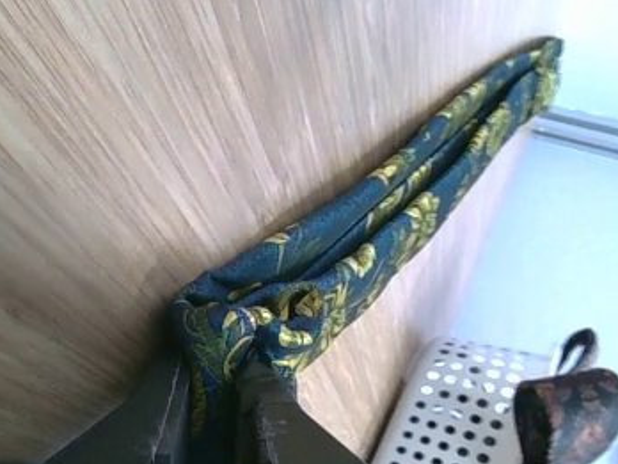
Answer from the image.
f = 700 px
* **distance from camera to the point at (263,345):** 14.2 cm
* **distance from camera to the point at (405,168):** 25.5 cm
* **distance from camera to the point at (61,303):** 10.6 cm
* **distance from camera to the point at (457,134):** 32.1 cm
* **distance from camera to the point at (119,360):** 12.8 cm
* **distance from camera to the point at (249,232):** 16.7 cm
